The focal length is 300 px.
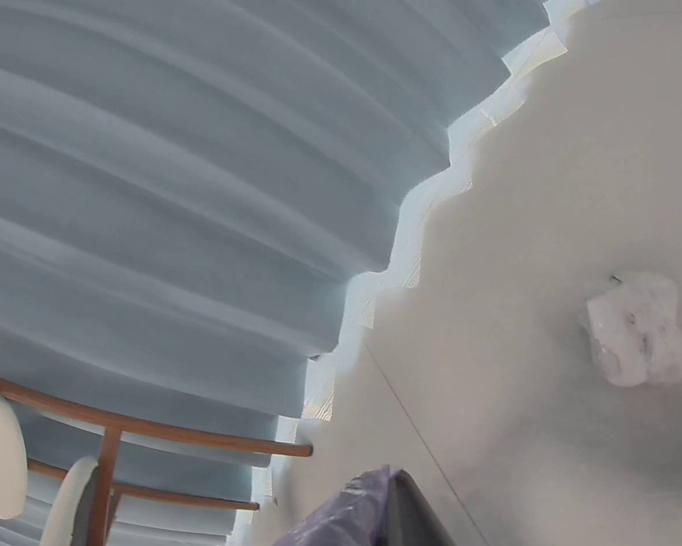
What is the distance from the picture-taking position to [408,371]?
0.428 meters

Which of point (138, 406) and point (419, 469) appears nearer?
point (419, 469)

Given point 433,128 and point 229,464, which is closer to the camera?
point 433,128

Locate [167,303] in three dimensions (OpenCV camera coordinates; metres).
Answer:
(-0.307, 0.044, 0.496)

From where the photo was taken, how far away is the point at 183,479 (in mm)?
620

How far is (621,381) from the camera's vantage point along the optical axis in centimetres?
14.8

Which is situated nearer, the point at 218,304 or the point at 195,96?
the point at 195,96

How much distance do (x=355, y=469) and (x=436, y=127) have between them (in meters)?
0.621

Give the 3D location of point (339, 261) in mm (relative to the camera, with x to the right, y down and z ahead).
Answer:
(-3, -21, 556)

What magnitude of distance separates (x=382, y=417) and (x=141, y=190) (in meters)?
0.530

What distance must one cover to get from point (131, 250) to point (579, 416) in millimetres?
609

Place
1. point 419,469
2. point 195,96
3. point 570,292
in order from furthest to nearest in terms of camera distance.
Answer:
point 195,96 > point 419,469 > point 570,292

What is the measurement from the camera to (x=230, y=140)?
1.372ft

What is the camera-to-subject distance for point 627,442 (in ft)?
0.496

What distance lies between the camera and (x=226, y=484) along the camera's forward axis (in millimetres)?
668

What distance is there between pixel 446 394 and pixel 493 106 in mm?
530

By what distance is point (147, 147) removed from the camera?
0.369 meters

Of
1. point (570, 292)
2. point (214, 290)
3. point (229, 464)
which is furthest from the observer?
point (229, 464)

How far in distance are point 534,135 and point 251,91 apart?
425 millimetres

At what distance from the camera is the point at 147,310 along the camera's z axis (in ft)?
1.631

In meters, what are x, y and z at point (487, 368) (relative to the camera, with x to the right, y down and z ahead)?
(0.172, 0.109, 0.313)

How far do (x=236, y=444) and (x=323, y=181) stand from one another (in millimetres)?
492

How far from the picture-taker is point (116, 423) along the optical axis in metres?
0.402
